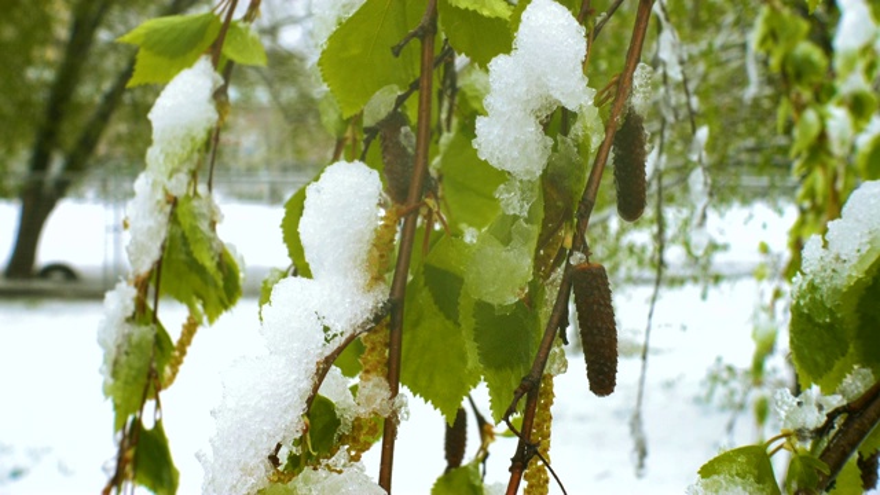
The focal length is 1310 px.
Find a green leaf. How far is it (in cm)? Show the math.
Pixel: (437, 333)
Endpoints: (437, 242), (447, 421)
Size in pixels = √((447 − 437)² + (421 − 242)²) = 179 px
Physical size ≈ 3.9 cm
Depth = focal length × physical size ÷ size in pixels = 1310 × 3.9 ÷ 179 = 28.5 cm
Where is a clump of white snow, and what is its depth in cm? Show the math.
Pixel: (169, 158)
Endpoints: (134, 271), (205, 57)
Size in pixels = √((205 − 134)² + (271 − 57)²) = 225 px
Physical size ≈ 5.8 cm
Depth = focal length × physical size ÷ size in pixels = 1310 × 5.8 ÷ 225 = 33.8 cm
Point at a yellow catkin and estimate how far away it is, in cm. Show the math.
Pixel: (369, 371)
Endpoints: (356, 461), (384, 319)
Size in pixels = √((384 − 356)² + (461 − 319)²) = 145 px
Physical size ≈ 2.8 cm
Depth = focal length × physical size ÷ size in pixels = 1310 × 2.8 ÷ 145 = 25.3 cm
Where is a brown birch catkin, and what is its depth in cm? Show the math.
Pixel: (597, 326)
Endpoints: (587, 263), (605, 395)
Size in pixels = √((605 − 587)² + (395 − 263)²) = 133 px
Physical size ≈ 2.6 cm
Depth = focal length × physical size ÷ size in pixels = 1310 × 2.6 ÷ 133 = 25.6 cm
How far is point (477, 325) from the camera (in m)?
0.261
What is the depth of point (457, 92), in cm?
37.2
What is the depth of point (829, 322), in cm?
27.7
